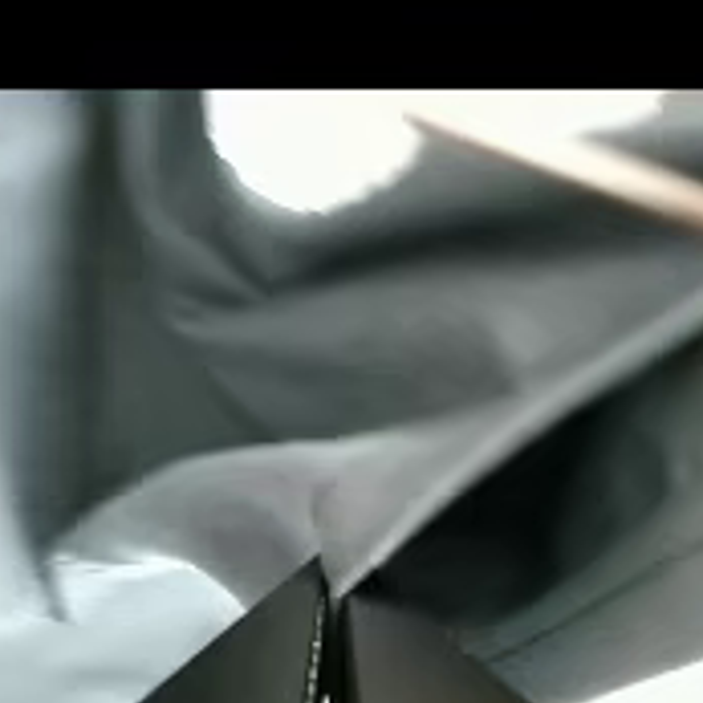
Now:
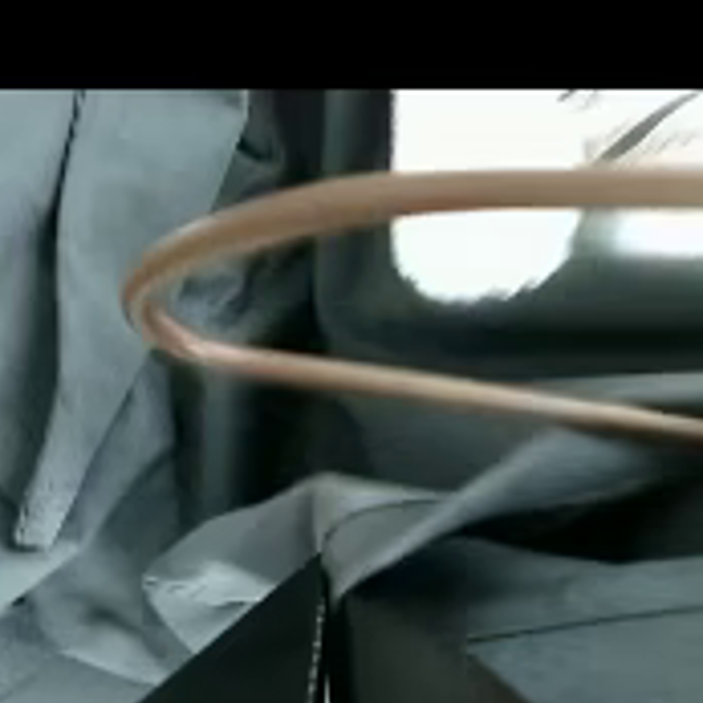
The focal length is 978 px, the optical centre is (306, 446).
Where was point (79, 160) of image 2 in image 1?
out of view
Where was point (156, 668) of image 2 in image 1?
out of view
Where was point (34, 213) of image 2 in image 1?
out of view
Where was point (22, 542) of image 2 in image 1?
out of view
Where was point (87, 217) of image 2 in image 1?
out of view
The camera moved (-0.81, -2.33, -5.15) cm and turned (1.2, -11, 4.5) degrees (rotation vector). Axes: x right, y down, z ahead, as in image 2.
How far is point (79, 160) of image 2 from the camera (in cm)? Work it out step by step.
Match in image 1: out of view, so can't triangulate
Depth ≈ 29.6 cm
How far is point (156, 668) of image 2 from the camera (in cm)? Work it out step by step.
Match in image 1: out of view, so can't triangulate
Depth ≈ 34.4 cm
